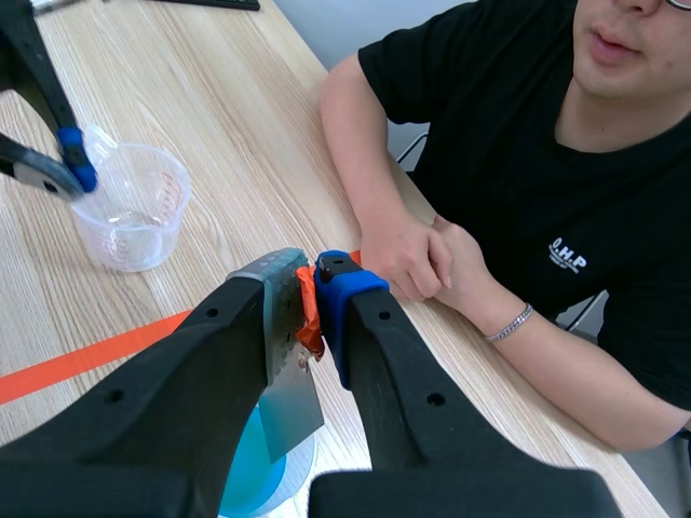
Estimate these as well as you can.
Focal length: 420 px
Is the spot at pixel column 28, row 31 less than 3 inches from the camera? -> no
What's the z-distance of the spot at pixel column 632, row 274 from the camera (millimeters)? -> Looks like 495 millimeters.
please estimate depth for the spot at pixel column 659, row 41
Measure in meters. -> 0.330 meters or so.
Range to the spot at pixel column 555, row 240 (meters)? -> Maybe 0.536 meters.
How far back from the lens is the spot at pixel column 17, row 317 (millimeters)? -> I'd say 334 millimeters.
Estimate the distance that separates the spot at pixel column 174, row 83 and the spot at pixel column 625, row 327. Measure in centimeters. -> It comes to 63.6 centimeters.
